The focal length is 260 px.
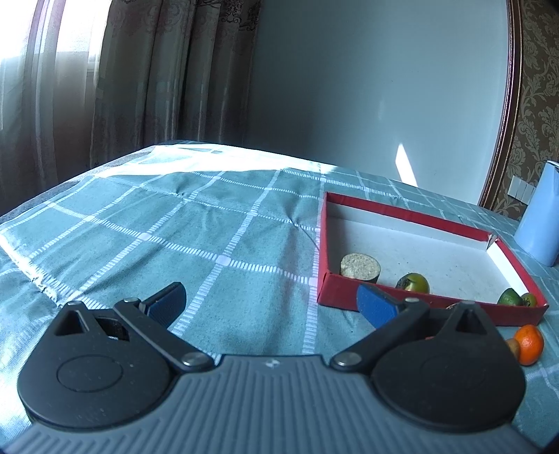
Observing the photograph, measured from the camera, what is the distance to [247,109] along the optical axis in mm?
1241

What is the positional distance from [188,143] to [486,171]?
3.699 feet

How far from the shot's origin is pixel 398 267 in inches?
10.40

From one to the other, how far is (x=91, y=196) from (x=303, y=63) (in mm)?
1102

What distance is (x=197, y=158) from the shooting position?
0.52 metres

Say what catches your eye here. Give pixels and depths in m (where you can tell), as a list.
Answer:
- shallow red box (401,212): 0.343 m
- green fruit (509,298)
- orange (530,344)
- yellow-green fruit (413,283): 0.193 m
- small brownish fruit (513,346)

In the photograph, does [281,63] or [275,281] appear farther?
[281,63]

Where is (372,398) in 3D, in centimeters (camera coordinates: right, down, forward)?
(2.2, 3.9, 4.5)

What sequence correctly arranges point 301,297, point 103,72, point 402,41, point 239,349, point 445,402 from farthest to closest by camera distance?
point 402,41
point 103,72
point 301,297
point 239,349
point 445,402

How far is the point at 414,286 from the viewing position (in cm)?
19.2

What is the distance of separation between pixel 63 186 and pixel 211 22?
2.730 feet

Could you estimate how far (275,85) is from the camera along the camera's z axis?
1.14m

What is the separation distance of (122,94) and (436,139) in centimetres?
122.1

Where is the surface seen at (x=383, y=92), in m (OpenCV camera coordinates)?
(0.483, -0.563, 0.954)

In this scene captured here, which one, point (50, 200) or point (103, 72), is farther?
point (103, 72)

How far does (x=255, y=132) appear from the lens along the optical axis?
4.171 ft

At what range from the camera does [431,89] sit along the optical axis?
85.0 centimetres

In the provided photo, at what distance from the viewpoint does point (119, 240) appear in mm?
230
